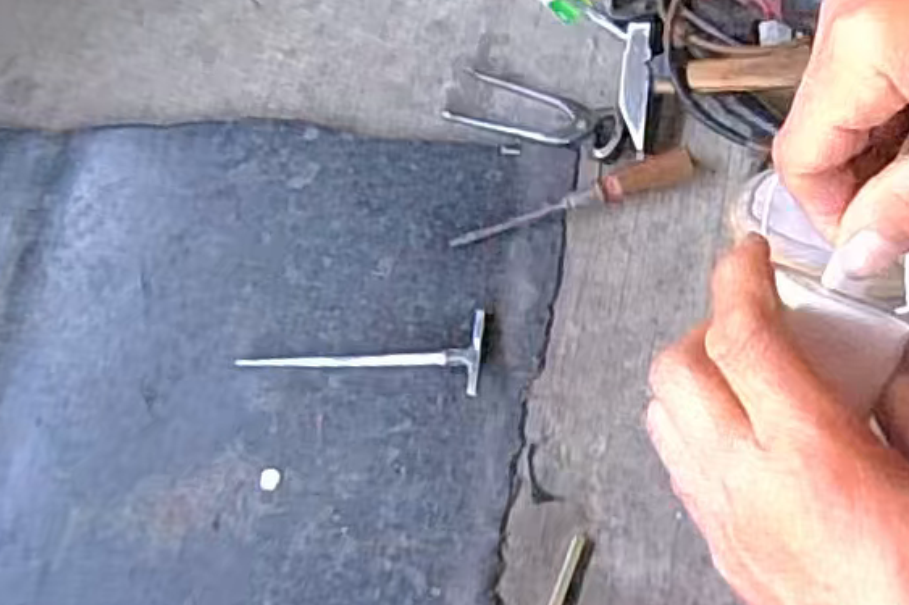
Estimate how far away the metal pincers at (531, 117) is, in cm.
78.8
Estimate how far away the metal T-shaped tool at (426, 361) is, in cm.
71.4
